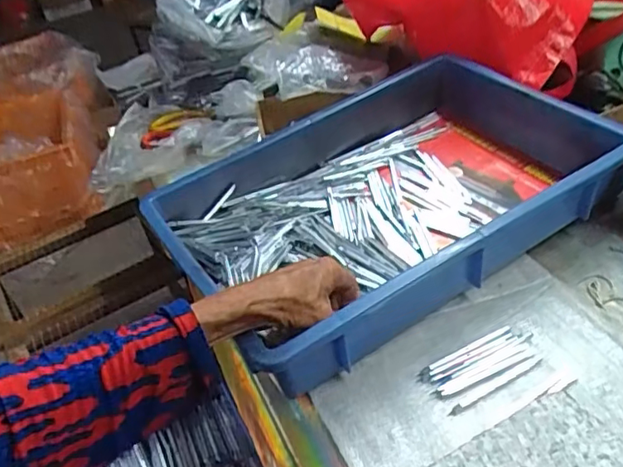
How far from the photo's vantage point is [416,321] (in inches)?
20.59

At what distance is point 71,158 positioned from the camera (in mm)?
1904

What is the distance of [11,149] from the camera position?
195.5cm

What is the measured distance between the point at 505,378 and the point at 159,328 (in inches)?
10.86

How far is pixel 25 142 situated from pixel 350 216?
172.4 centimetres

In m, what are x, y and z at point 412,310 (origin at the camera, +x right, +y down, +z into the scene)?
(0.087, 0.066, 0.487)

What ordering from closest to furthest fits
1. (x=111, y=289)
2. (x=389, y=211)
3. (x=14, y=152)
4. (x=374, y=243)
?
1. (x=374, y=243)
2. (x=389, y=211)
3. (x=111, y=289)
4. (x=14, y=152)

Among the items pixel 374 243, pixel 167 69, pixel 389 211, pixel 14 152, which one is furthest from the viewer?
pixel 14 152

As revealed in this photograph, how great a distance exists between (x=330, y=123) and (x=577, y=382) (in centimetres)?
39.0

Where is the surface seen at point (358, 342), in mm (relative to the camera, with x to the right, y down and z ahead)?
(39, 91, 473)

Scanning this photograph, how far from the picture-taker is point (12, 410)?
0.322 meters

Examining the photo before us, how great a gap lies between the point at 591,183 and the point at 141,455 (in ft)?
2.023

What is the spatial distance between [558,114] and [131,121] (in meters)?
0.732

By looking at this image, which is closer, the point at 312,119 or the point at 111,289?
the point at 312,119

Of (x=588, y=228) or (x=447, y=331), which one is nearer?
(x=447, y=331)

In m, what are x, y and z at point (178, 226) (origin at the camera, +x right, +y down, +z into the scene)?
(-0.149, -0.008, 0.643)

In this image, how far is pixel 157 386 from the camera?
388 mm

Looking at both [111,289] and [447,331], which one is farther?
[111,289]

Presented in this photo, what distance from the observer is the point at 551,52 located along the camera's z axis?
2.266 feet

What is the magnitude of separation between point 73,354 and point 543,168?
534 millimetres

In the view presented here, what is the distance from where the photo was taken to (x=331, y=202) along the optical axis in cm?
65.5

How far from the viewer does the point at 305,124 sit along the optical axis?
0.667 m

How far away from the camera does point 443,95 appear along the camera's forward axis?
2.435ft
